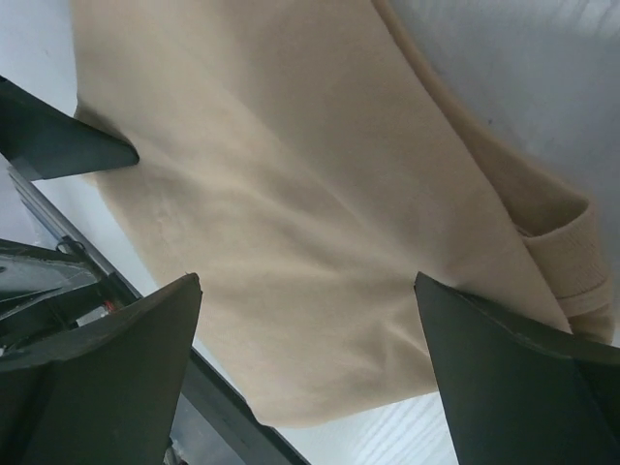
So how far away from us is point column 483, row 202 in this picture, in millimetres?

Depth: 118 millimetres.

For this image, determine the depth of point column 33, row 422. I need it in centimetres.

Depth: 6.1 centimetres.

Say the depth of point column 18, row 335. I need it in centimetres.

Around 47.0 centimetres.

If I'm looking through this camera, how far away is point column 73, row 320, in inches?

Looks like 21.0 inches.

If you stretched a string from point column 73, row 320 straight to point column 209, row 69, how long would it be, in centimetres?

The distance is about 49.9 centimetres.

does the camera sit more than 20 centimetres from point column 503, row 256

Nope.

